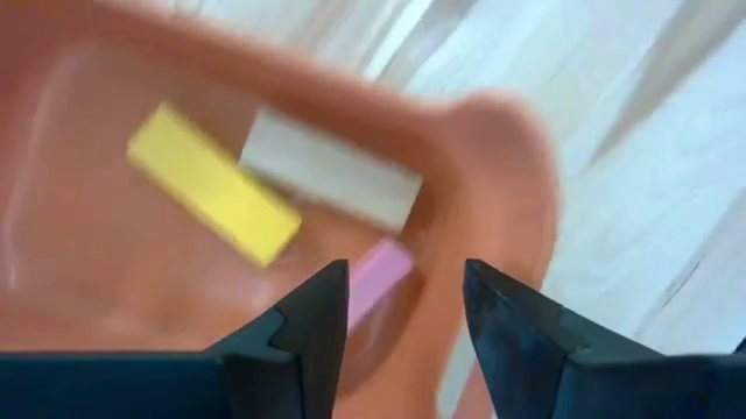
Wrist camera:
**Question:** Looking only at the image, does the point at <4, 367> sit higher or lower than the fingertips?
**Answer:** lower

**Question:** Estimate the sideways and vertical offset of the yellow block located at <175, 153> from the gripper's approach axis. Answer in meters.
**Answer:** left: 0.092m and up: 0.026m

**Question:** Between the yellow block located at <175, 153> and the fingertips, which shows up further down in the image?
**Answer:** the fingertips

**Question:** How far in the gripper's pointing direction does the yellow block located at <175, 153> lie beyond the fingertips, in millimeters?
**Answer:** 56mm

